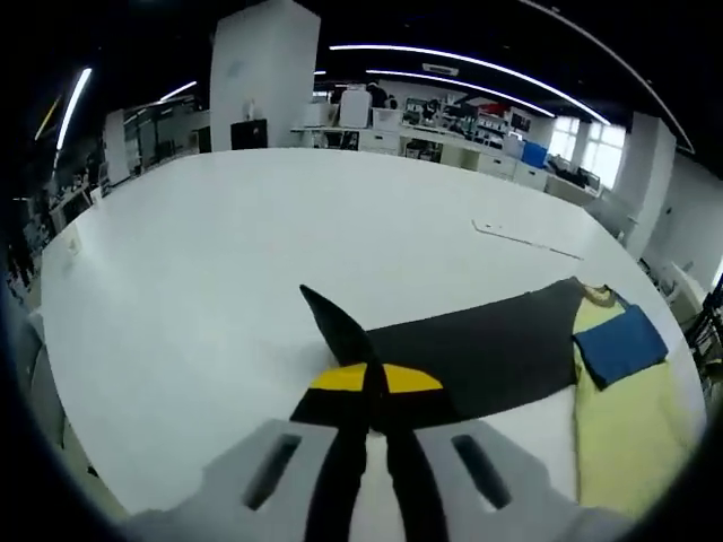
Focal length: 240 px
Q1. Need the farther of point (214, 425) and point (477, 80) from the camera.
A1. Point (477, 80).

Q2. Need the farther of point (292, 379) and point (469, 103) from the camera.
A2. Point (469, 103).

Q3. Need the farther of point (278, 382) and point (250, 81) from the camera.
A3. Point (250, 81).

